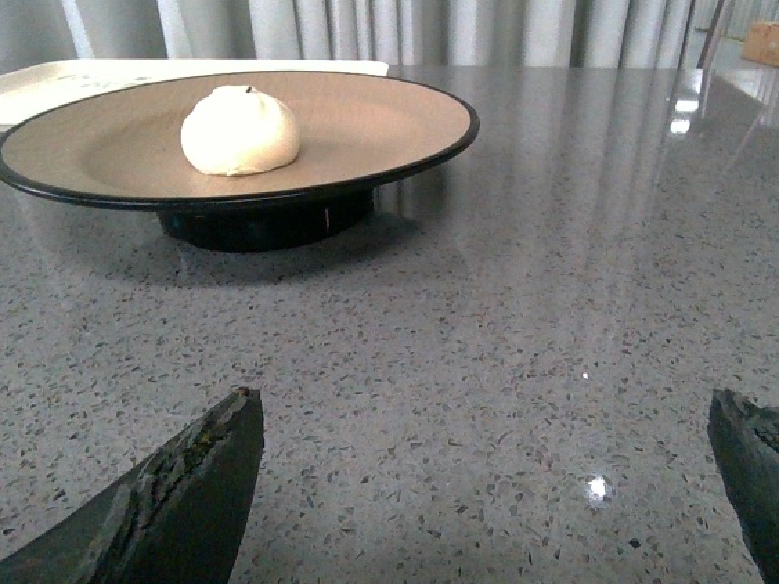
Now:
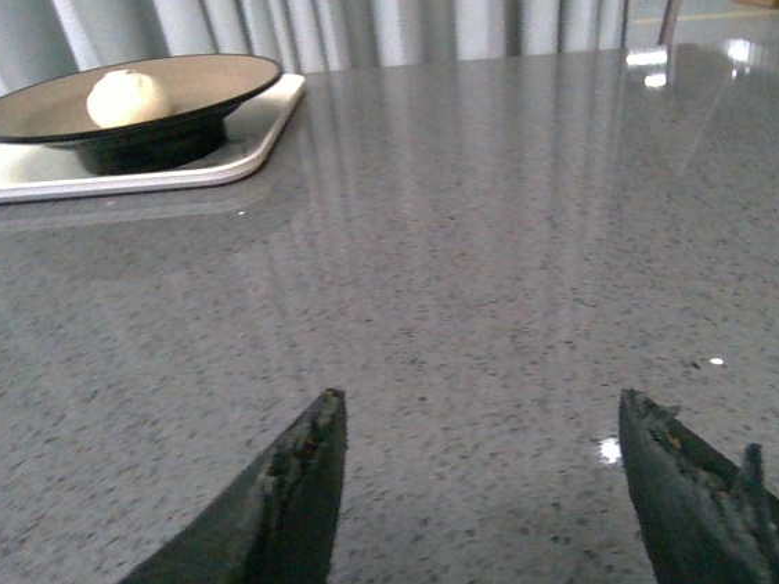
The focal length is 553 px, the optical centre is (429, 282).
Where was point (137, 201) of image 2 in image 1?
hidden
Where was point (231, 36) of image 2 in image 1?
[315, 20]
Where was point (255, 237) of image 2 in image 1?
hidden
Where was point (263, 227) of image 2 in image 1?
hidden
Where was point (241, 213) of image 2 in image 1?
hidden
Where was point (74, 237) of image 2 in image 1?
hidden
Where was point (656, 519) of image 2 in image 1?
on the gripper
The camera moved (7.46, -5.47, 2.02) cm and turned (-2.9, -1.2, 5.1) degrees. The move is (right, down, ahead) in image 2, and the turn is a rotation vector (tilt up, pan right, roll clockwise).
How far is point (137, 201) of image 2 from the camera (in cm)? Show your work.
Match in image 1: hidden, so can't triangulate
Depth ≈ 37.3 cm
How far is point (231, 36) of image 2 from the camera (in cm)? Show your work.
Match in image 1: (315, 20)
Lens distortion: small
Corrected for the turn = (315, 20) rotated by (2.9, 1.2, -5.1) degrees = (300, -3)
Parallax in x = 300 − 231 = 69 px
Pixels from centre = 300 − 429 = -129 px
Depth = (focal length × move right − pixels from centre × move ahead) / parallax = (553 × 7.46 − (-129) × 2.02) / 69 = (4125.38 − (-260.58)) / 69 = 4385.96 / 69 = 63.6 cm
